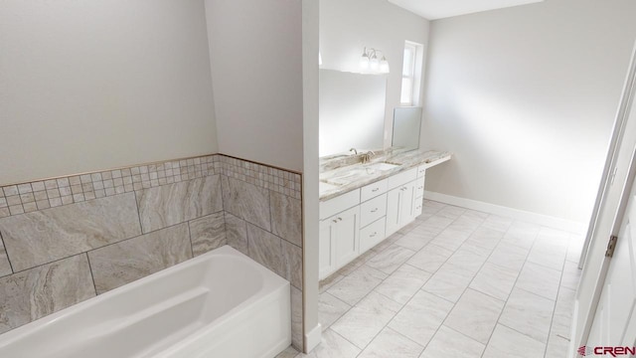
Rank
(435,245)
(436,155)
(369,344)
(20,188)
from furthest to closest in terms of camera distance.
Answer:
(436,155)
(435,245)
(369,344)
(20,188)

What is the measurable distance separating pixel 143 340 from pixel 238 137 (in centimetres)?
139

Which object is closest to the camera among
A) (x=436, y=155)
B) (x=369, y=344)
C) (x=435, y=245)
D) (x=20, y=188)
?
(x=20, y=188)

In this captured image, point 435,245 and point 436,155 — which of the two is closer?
point 435,245

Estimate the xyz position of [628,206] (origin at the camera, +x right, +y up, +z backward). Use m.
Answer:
(1.23, -0.11, -1.16)

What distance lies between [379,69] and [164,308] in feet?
10.0

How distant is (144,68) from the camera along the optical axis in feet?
5.56

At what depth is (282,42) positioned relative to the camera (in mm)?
1497

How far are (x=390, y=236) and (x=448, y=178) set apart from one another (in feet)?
5.50

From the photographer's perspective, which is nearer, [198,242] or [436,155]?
[198,242]

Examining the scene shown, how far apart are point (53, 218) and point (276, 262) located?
3.98ft

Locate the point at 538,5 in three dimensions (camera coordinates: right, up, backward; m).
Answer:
(2.49, 1.96, -3.29)

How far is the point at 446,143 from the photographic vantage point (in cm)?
427

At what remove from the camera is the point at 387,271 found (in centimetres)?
271

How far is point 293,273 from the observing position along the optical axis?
179cm

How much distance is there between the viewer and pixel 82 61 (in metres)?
1.48

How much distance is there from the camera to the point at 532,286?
251cm

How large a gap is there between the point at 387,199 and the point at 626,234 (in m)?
1.96

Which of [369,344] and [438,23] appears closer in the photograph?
[369,344]

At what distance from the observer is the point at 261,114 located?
1.73 meters

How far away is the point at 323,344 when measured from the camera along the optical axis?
1.92m

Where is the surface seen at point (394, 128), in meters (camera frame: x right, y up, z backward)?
(1.04, 0.69, -4.00)

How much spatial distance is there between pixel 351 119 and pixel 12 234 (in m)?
2.75
